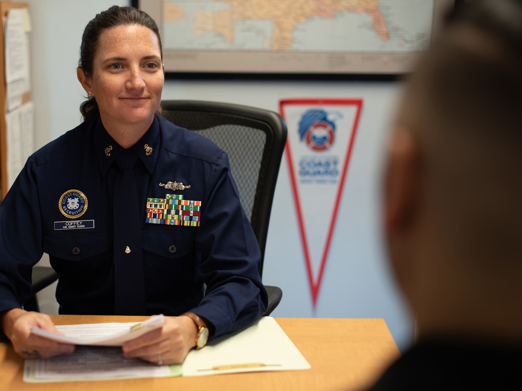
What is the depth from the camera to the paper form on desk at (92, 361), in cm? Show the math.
Edge pixels: (24, 371), (180, 365)
Actual size parallel to the image plane ≈ 28.8 cm
Size in pixels = √((180 − 24)² + (371 − 365)²) = 156 px
Focal length ≈ 550 px
Distance from the camera = focal length × actual size / size in pixels = 550 × 28.8 / 156 = 101.5 cm
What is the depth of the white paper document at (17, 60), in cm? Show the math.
Edge pixels: (18, 8), (17, 107)
Actual size parallel to the image plane ≈ 38.2 cm
Size in pixels = √((18 − 17)² + (107 − 8)²) = 99 px
Distance from the camera = focal length × actual size / size in pixels = 550 × 38.2 / 99 = 212.2 cm
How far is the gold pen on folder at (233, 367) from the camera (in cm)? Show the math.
Edge pixels: (197, 369), (279, 364)
Actual size parallel to the image plane ≈ 15.3 cm
Size in pixels = √((279 − 197)² + (369 − 364)²) = 82 px
Distance from the camera = focal length × actual size / size in pixels = 550 × 15.3 / 82 = 102.6 cm
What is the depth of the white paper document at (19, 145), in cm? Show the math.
Edge pixels: (9, 112), (9, 189)
Actual size parallel to the image plane ≈ 30.8 cm
Size in pixels = 189 − 112 = 77 px
Distance from the camera = focal length × actual size / size in pixels = 550 × 30.8 / 77 = 220.0 cm
